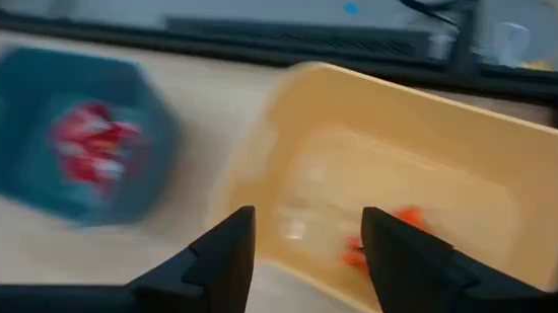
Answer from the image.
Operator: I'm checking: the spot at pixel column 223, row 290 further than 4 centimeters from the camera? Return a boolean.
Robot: True
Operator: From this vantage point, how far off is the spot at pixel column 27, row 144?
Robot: Estimated at 36.3 centimeters.
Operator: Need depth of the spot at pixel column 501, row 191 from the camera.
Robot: The camera is 24.3 centimeters from the spot at pixel column 501, row 191.
